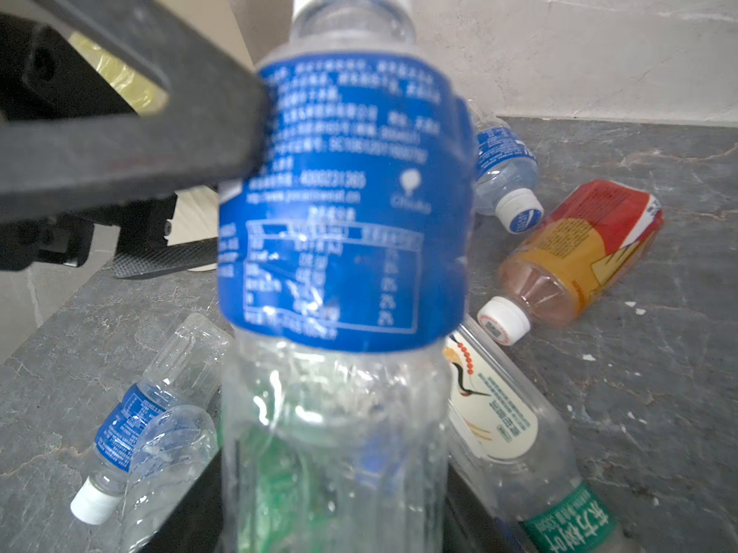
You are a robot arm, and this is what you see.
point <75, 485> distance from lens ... 26.2cm.
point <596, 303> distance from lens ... 26.1cm.
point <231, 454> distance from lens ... 6.0cm.
